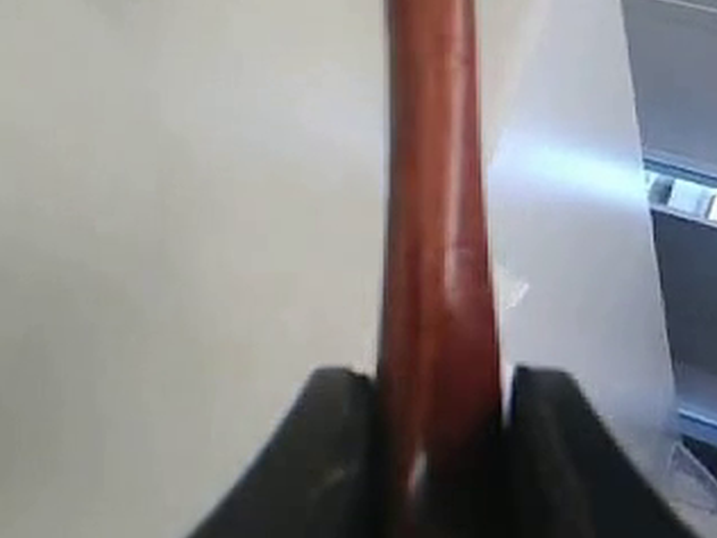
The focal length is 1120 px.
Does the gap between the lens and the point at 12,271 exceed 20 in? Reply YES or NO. NO
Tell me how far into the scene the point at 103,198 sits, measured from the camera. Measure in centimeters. 28.1 cm
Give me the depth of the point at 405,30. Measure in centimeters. 10.1 cm
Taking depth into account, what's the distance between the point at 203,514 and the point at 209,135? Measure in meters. 0.134 m
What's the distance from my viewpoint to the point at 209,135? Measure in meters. 0.316 m
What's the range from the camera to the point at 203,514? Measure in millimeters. 382 mm
